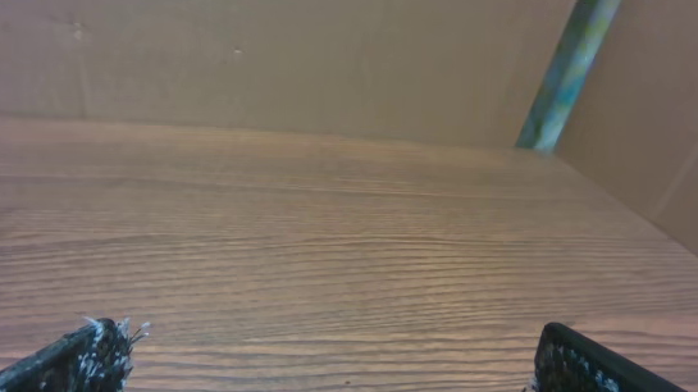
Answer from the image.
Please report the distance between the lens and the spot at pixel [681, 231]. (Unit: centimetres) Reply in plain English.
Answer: The spot at pixel [681, 231] has a depth from the camera of 53.7 cm.
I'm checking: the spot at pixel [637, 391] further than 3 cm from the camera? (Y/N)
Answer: Y
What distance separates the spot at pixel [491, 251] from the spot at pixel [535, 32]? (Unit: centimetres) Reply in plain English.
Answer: The spot at pixel [535, 32] lies at a distance from the spot at pixel [491, 251] of about 38.8 cm.
